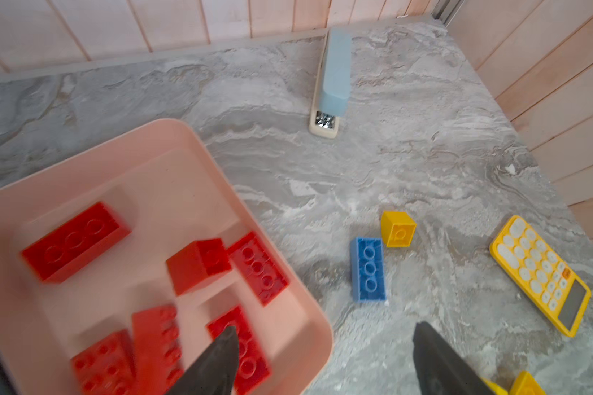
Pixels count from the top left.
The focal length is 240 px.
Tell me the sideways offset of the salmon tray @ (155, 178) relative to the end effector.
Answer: left by 18.0 cm
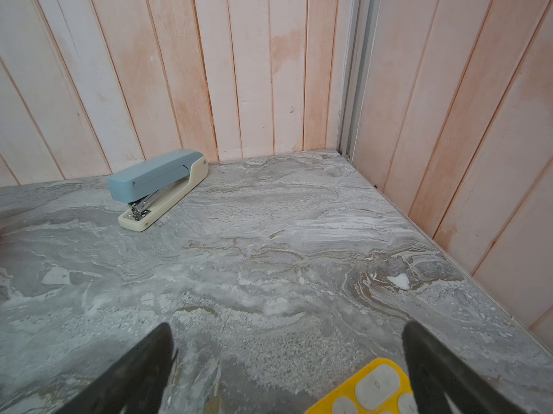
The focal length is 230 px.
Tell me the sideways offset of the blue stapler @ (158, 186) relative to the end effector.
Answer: left by 16.7 cm
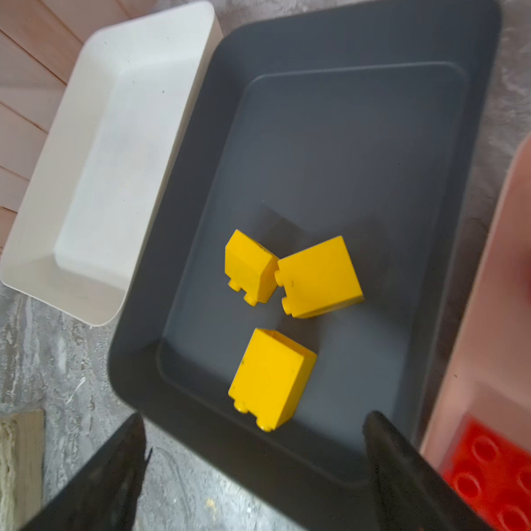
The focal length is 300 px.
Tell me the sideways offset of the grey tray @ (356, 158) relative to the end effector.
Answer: right by 7.3 cm
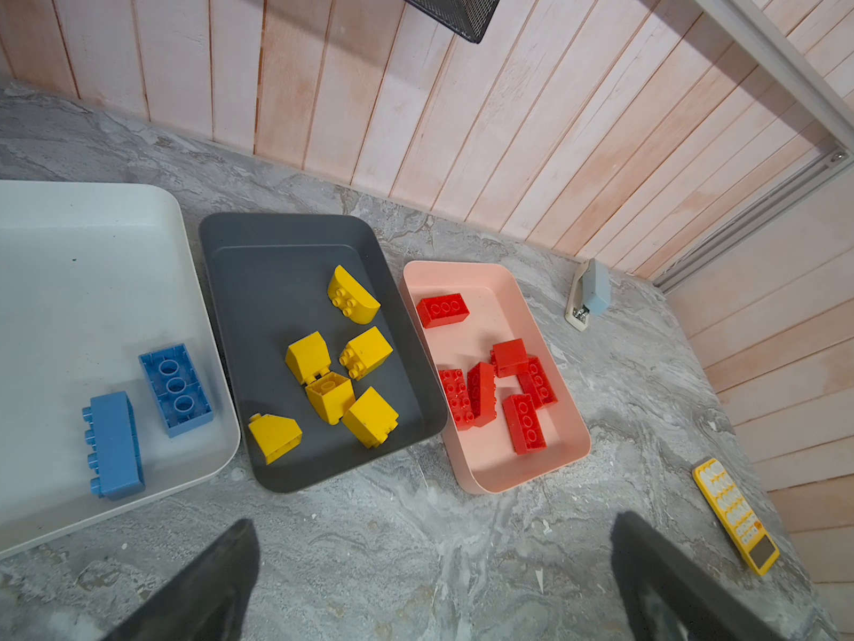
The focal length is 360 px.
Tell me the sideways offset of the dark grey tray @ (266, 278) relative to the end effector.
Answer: left by 18.2 cm
